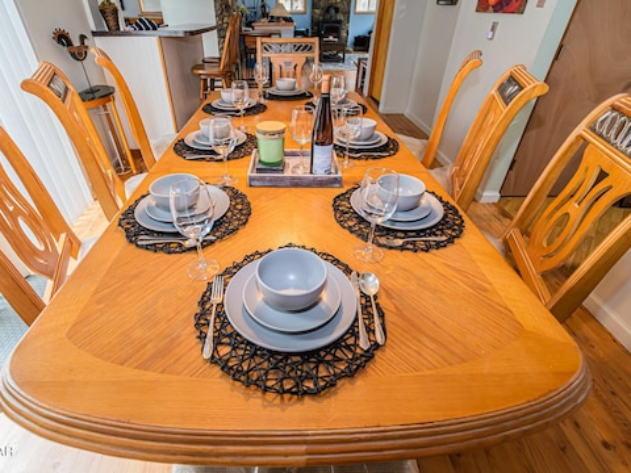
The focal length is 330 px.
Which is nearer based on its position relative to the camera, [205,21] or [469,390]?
[469,390]

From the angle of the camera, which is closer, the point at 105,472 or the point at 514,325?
the point at 514,325

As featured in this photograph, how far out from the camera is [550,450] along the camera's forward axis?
1.23 metres

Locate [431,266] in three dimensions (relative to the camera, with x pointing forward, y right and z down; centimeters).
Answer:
(77, 26, 7)

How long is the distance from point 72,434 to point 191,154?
0.96 metres

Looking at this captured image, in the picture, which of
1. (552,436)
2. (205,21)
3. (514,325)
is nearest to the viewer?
(514,325)

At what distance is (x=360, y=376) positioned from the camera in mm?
534

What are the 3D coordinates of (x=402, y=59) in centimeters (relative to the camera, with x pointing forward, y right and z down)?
(398, 102, -210)

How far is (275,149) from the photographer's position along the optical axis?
1.05m

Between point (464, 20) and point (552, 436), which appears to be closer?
point (552, 436)

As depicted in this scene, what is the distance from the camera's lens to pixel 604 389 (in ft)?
4.71

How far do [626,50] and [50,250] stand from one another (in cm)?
304

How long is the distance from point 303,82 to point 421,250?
2.02 m

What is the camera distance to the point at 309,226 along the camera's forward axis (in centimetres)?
86

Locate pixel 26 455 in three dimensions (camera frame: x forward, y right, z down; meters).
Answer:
(1.06, -0.99, 0.75)

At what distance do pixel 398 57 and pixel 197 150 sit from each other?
11.7 feet

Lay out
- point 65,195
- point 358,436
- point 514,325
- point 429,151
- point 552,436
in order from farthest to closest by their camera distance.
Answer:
1. point 65,195
2. point 429,151
3. point 552,436
4. point 514,325
5. point 358,436

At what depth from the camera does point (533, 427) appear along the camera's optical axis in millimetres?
509

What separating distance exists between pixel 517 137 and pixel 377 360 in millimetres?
2366

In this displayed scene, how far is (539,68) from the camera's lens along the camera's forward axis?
207 cm

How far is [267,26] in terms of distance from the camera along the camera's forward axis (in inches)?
274

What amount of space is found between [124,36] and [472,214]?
304 cm

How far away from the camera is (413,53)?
3935 mm
